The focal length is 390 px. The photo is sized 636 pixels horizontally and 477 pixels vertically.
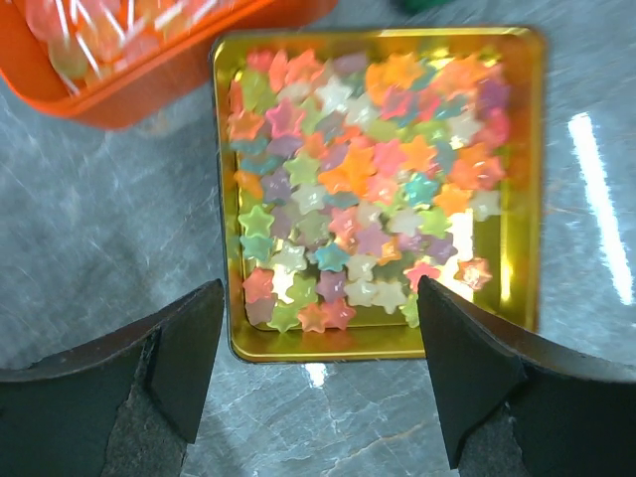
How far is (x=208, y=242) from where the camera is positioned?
25.6 cm

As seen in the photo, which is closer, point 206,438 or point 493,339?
point 493,339

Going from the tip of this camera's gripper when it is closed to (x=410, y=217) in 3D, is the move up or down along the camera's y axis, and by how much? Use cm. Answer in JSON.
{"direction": "up", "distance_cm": 3.3}

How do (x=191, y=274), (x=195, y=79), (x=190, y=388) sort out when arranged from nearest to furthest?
(x=190, y=388) < (x=195, y=79) < (x=191, y=274)

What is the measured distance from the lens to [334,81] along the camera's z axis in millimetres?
224

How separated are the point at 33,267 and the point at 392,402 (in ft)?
0.85

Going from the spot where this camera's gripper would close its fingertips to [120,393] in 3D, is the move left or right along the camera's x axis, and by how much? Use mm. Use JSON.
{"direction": "left", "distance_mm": 38}

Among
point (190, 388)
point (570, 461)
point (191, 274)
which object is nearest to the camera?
point (570, 461)

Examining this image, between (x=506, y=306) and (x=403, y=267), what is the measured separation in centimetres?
6.9

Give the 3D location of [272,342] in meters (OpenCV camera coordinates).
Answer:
(-0.031, 0.062, 0.235)

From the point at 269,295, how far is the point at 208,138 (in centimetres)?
10.7

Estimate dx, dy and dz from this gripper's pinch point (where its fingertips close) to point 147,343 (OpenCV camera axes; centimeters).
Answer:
(-3.8, 0.5, -6.2)

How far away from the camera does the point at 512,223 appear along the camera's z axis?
0.769ft

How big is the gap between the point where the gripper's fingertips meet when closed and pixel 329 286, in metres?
0.10

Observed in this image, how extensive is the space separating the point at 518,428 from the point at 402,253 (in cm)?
17.8

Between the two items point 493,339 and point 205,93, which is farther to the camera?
point 205,93

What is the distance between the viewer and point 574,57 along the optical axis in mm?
243

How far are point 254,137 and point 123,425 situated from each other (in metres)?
0.17

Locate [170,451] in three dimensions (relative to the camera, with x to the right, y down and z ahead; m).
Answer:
(-0.039, 0.054, 0.098)

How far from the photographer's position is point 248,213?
233 millimetres

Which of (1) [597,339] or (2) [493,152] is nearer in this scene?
(2) [493,152]

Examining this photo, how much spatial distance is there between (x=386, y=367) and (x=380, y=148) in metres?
0.15

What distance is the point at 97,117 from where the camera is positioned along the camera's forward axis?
0.700 ft

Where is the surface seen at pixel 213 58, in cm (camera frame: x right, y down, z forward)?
(-5.6, -9.1, 19.4)

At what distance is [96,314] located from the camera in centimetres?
26.1

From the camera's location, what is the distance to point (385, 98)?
22.8cm

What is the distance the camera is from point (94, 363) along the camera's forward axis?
0.241ft
